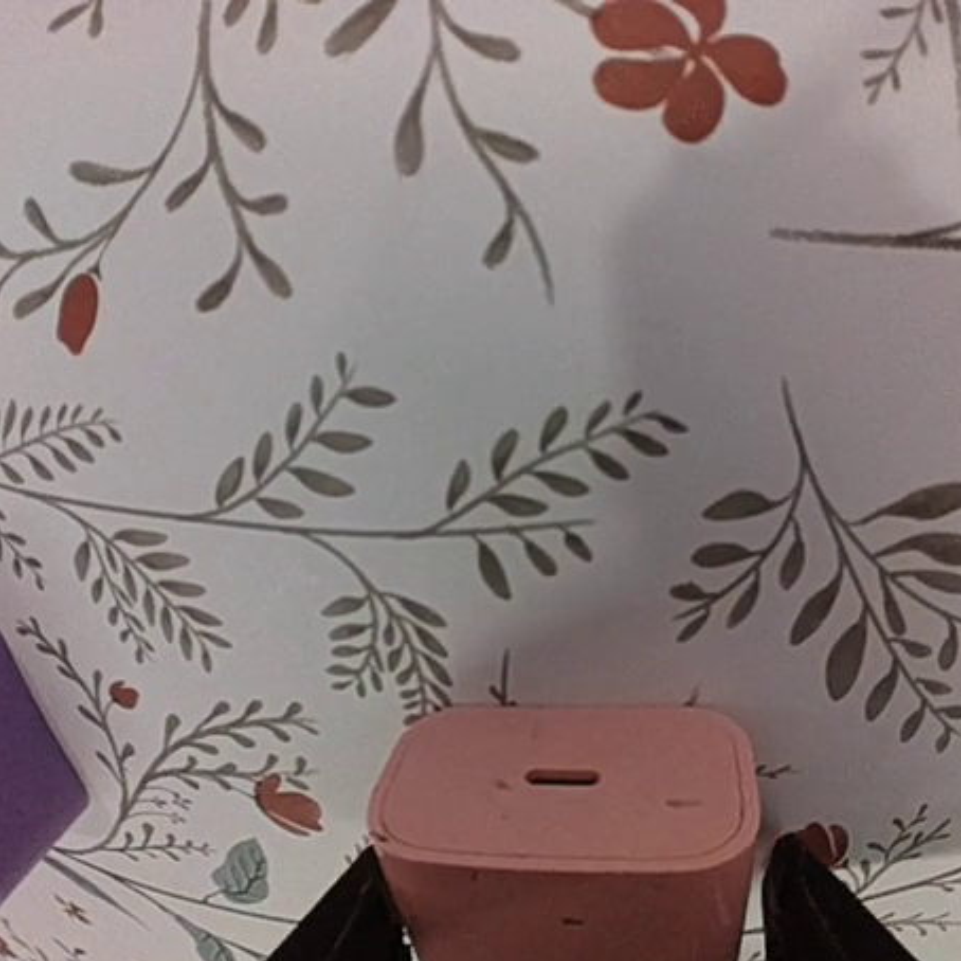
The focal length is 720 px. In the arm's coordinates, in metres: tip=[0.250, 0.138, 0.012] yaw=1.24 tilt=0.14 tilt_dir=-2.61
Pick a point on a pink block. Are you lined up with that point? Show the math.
Pink block: pixel (568, 845)
Where the gripper would land: (583, 876)
Gap right in the image ≈ 0.001 m
Gap up in the image ≈ 0.025 m
Image right, in the arm's axes = (cos(yaw), sin(yaw)) = (cos(1.24), sin(1.24)) = (0.325, 0.946)
Image up, in the arm's axes = (-sin(yaw), cos(yaw)) = (-0.946, 0.325)
Move = gap right · image right + gap up · image up = 0.001 · (0.325, 0.946) + 0.025 · (-0.946, 0.325) = (-0.023, 0.009) m
Goal = tip + move = (0.250, 0.138) + (-0.023, 0.009) = (0.227, 0.147) m
Distance to move = √((-0.023)² + 0.009²) = 0.025 m
Lined up (within 0.02 m)? 0.025 ≥ 0.02, so no
